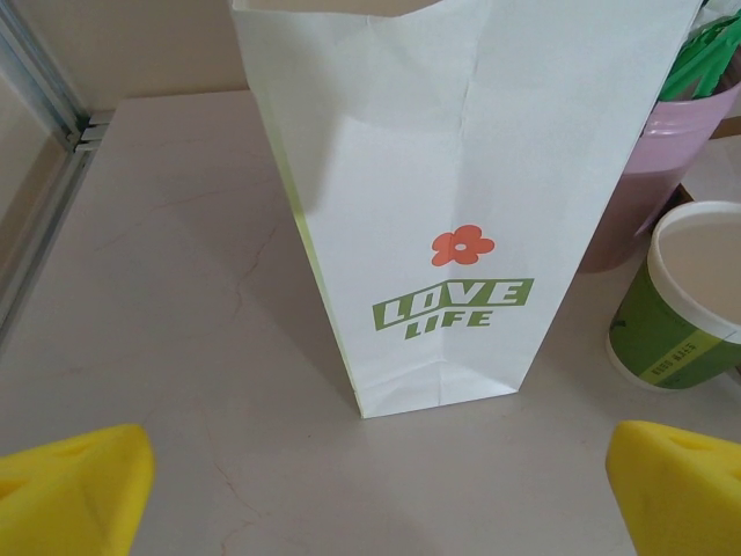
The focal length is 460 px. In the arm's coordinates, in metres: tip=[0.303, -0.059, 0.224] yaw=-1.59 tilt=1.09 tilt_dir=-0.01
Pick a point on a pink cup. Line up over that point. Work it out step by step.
Pink cup: at (680, 127)
Where the gripper would land: (389, 555)
Offset right in the image ≈ 0.169 m
Offset up in the image ≈ 0.191 m
Image right, in the arm's axes = (cos(yaw), sin(yaw)) = (cos(-1.59), sin(-1.59)) = (-0.019, -1.000)
Image up, in the arm's axes = (-sin(yaw), cos(yaw)) = (1.000, -0.019)
Move = offset right * image right + offset up * image up = 0.169 * (-0.019, -1.000) + 0.191 * (1.000, -0.019) = (0.188, -0.173) m
New position = tip + move = (0.303, -0.059) + (0.188, -0.173) = (0.491, -0.232) m
Distance to move = sqrt(0.188^2 + (-0.173)^2) = 0.255 m
Lined up before moving (within 0.02 m)? 0.255 >= 0.02, so no
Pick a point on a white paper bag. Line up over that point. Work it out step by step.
White paper bag: at (454, 138)
Where the gripper would land: (389, 555)
Offset right in the image ≈ 0.024 m
Offset up in the image ≈ 0.086 m
Image right, in the arm's axes = (cos(yaw), sin(yaw)) = (cos(-1.59), sin(-1.59)) = (-0.019, -1.000)
Image up, in the arm's axes = (-sin(yaw), cos(yaw)) = (1.000, -0.019)
Move = offset right * image right + offset up * image up = 0.024 * (-0.019, -1.000) + 0.086 * (1.000, -0.019) = (0.086, -0.026) m
New position = tip + move = (0.303, -0.059) + (0.086, -0.026) = (0.389, -0.085) m
Distance to move = sqrt(0.086^2 + (-0.026)^2) = 0.090 m
Lined up before moving (within 0.02 m)? 0.090 >= 0.02, so no
